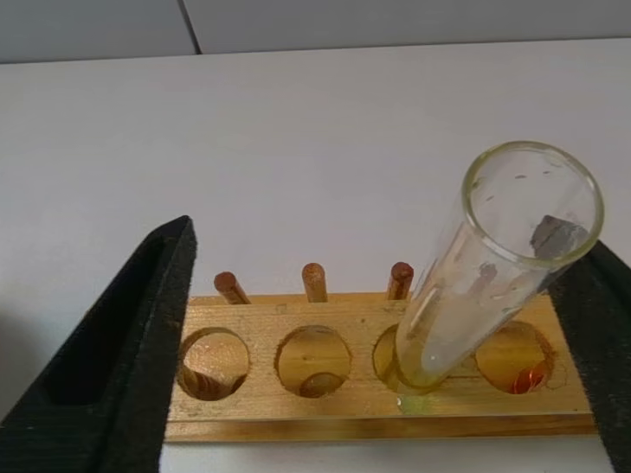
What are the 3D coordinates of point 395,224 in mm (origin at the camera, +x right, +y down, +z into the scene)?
(41, -6, 285)

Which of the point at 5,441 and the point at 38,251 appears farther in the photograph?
the point at 38,251

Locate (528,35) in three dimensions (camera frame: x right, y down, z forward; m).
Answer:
(0.125, -0.117, 0.327)

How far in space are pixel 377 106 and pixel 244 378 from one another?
0.638 ft

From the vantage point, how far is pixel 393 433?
229mm

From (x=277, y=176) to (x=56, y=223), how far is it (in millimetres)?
120

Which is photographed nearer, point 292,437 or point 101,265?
point 292,437

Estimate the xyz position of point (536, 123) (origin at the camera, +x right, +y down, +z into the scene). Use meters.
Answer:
(0.121, -0.062, 0.306)

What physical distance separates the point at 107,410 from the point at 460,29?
0.307m

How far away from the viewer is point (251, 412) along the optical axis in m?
0.164

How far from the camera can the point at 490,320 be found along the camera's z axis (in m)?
0.095

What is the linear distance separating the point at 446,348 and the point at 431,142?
20.6 cm

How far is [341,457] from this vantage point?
239 mm

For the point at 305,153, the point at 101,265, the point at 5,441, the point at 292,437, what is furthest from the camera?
the point at 305,153

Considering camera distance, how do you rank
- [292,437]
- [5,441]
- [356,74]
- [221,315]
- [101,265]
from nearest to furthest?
[5,441]
[221,315]
[292,437]
[101,265]
[356,74]

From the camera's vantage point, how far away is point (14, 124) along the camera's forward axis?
329mm

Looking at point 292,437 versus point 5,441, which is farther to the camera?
point 292,437

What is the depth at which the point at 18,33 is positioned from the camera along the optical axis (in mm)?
325

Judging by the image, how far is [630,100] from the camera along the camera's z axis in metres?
0.308

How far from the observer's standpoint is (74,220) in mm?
299

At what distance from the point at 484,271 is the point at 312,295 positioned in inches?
4.67

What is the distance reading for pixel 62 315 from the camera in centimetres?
27.6

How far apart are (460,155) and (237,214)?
123 mm
